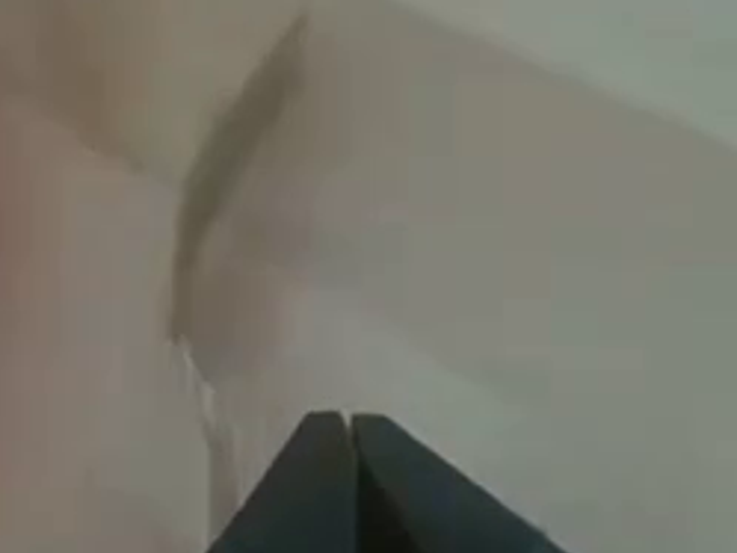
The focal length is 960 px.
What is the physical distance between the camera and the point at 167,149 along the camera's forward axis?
0.181 m

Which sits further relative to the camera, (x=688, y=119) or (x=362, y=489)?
(x=688, y=119)

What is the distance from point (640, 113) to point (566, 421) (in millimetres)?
53

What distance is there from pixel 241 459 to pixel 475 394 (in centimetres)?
4.2

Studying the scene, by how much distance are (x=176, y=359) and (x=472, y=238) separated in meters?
0.056

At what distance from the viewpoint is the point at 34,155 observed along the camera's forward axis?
0.600 feet

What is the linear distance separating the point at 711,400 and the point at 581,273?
28 mm

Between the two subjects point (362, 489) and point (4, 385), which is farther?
point (4, 385)

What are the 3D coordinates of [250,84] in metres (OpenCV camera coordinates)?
(-0.023, -0.036, 0.182)

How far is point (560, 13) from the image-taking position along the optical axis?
0.574 feet

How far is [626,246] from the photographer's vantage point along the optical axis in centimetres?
16.3

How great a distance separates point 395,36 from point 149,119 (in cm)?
4.9

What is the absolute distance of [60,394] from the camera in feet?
0.562

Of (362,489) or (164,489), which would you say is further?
(164,489)

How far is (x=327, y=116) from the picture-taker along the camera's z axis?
17.8 cm

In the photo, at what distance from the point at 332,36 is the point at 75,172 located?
5.5 cm

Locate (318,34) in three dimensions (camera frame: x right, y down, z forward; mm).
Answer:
(-10, -45, 182)

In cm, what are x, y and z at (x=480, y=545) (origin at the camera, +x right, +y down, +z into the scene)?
(0.8, 2.0, 7.4)

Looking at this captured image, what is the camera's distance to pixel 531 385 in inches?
6.31

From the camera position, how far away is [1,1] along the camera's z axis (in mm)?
194

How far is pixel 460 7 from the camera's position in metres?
0.179
